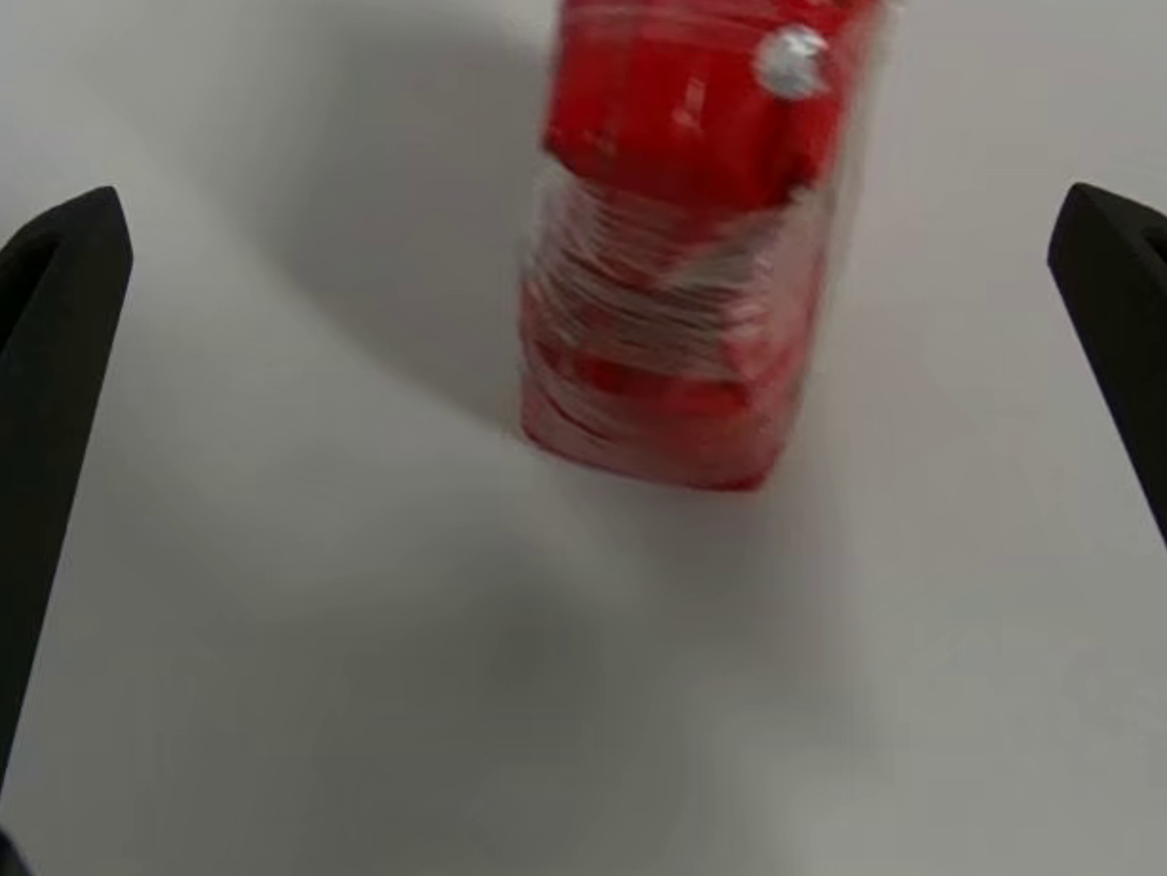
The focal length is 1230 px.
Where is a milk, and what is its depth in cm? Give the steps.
Position in the image: (711, 132)
Edges: (552, 56), (851, 122)
Span in the image = √((851 - 552)² + (122 - 56)²) = 306 px
Real span ≈ 2.6 cm
Depth = focal length · real span / span in the image = 1230 · 2.6 / 306 = 10.5 cm
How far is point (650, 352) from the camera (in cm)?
13.0
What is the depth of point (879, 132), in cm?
19.5
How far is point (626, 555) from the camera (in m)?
0.170
